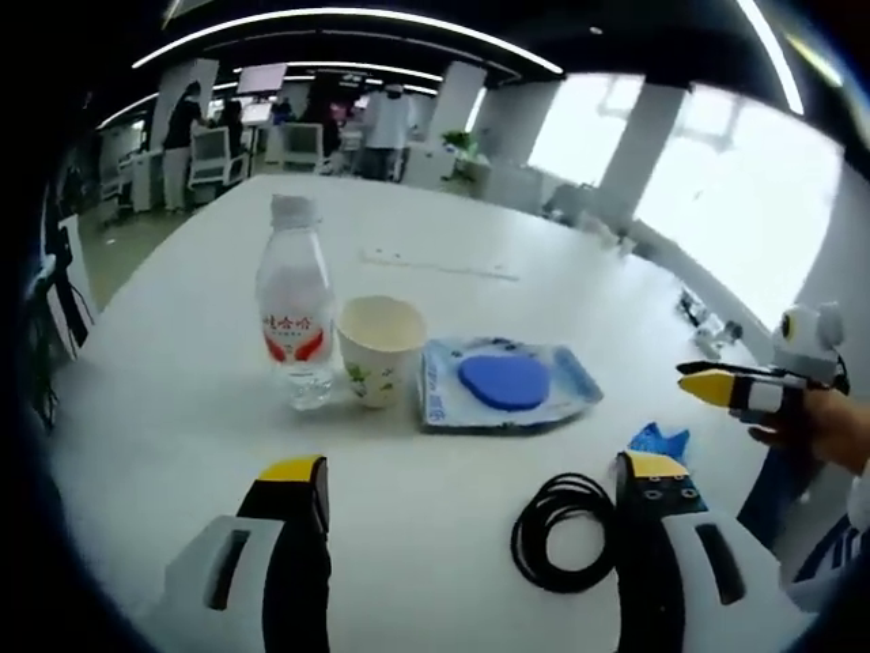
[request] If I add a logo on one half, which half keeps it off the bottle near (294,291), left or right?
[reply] right
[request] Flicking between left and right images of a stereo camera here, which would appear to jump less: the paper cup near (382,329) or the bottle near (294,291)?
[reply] the paper cup
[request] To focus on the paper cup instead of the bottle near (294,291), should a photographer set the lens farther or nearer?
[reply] farther
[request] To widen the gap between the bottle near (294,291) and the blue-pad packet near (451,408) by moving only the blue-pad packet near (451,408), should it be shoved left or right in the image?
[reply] right
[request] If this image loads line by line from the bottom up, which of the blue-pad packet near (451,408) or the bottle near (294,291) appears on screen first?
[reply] the blue-pad packet
